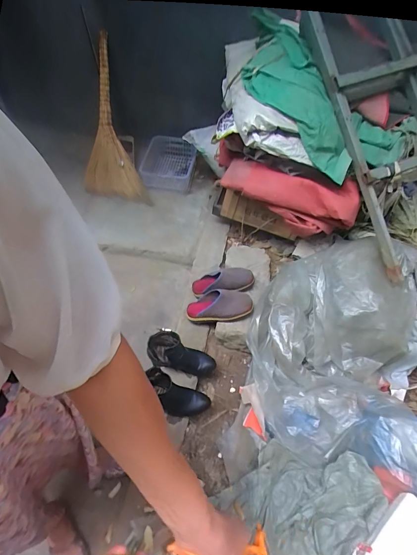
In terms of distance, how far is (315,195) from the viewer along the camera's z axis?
1.19m

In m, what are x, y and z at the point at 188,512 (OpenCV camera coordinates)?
(-0.021, 0.256, 0.363)

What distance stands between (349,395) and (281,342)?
29.0cm

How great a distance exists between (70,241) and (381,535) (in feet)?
3.71

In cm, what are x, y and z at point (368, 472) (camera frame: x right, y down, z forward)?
(48.3, 58.9, 101.1)

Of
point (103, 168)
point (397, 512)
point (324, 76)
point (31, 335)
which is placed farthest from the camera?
point (103, 168)

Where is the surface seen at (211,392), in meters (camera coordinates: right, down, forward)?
(0.011, 0.399, 1.158)

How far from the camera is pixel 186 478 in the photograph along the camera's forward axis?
36.4 cm

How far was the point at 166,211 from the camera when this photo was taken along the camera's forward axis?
5.682ft

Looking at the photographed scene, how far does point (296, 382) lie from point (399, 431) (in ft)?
1.07

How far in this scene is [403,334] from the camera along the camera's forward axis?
44.51 inches

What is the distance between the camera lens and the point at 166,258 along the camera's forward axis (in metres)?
1.60

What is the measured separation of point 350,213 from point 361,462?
0.82 metres

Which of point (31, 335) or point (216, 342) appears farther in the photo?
point (216, 342)

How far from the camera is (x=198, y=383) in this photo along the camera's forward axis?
1164mm

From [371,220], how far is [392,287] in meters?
0.29

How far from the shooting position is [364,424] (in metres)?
1.06

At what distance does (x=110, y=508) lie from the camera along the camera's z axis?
1030 mm

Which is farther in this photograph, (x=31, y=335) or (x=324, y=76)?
(x=324, y=76)

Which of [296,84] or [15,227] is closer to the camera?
[15,227]

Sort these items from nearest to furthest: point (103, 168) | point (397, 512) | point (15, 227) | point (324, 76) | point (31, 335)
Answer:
point (15, 227) → point (31, 335) → point (397, 512) → point (324, 76) → point (103, 168)

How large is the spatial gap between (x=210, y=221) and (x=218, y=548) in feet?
4.59

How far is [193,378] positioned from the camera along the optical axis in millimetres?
1145
